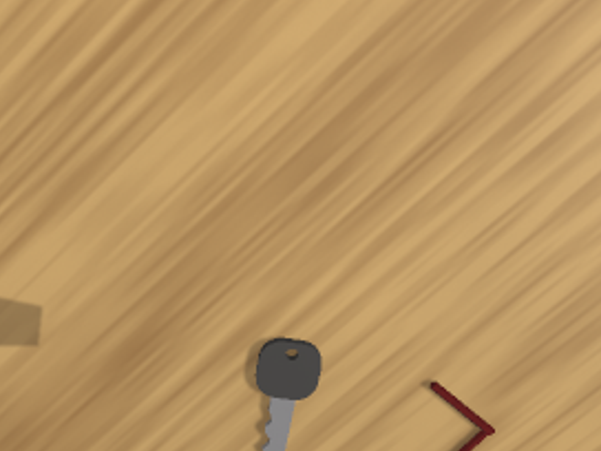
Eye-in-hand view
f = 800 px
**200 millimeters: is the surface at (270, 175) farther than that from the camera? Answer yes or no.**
yes

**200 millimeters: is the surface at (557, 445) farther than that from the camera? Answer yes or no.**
yes

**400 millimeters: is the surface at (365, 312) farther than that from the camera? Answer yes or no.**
no

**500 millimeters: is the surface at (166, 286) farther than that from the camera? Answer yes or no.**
no

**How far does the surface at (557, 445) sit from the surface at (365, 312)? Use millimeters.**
I get 85 millimeters.

